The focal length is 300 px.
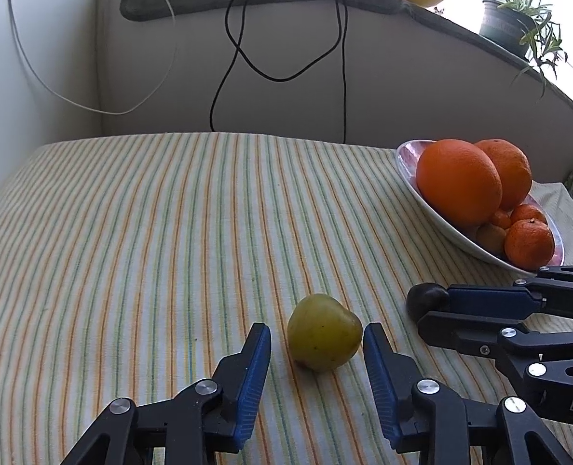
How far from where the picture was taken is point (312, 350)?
11.3 centimetres

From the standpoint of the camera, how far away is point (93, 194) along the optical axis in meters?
0.193

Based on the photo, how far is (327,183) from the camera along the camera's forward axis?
235mm

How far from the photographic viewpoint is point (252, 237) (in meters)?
0.181

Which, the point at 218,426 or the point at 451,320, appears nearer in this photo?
the point at 218,426

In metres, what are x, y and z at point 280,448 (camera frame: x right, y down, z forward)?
(-0.005, 0.086, 0.095)

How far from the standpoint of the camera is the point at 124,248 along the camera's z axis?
16.2 cm

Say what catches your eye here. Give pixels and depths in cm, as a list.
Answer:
- green fruit (323,332): 11.4 cm

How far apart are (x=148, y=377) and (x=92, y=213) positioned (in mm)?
129

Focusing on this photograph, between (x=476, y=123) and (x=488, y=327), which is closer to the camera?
(x=488, y=327)

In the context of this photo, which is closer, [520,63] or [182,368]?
[182,368]

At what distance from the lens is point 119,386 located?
0.105 meters

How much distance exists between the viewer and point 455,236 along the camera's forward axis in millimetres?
175

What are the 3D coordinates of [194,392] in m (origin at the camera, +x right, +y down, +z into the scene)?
(-0.028, 0.045, 0.074)

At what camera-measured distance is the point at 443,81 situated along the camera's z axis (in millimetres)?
432

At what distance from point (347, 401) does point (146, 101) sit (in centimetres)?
48.8

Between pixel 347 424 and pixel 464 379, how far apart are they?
0.071 meters

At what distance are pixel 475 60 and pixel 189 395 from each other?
61.3 cm
